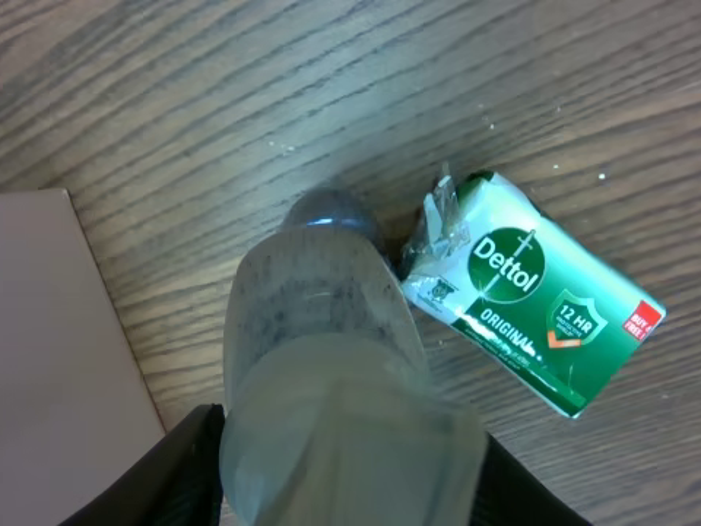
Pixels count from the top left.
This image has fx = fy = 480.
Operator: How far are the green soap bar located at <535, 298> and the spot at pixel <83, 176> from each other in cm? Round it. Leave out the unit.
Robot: 19
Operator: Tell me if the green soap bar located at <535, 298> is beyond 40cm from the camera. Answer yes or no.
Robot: No.
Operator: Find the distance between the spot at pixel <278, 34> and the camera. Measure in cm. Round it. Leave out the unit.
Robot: 19
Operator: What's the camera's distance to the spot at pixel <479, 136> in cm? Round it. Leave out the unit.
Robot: 19
